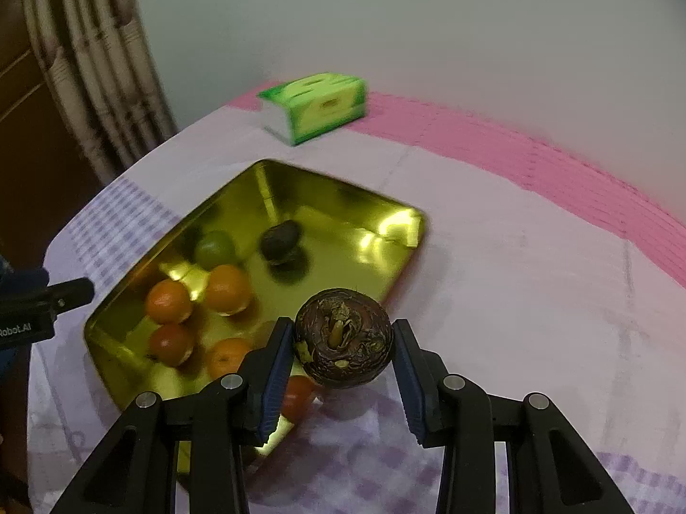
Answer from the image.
<question>Which would take less wrapping paper to cover completely, the tissue box near (309, 106) or the dark brown round fruit near (344, 339)?</question>
<answer>the dark brown round fruit</answer>
<question>If both were equally far from the lens, would the dark brown round fruit near (344, 339) block less of the view behind it than the tissue box near (309, 106)?</question>
<answer>yes</answer>
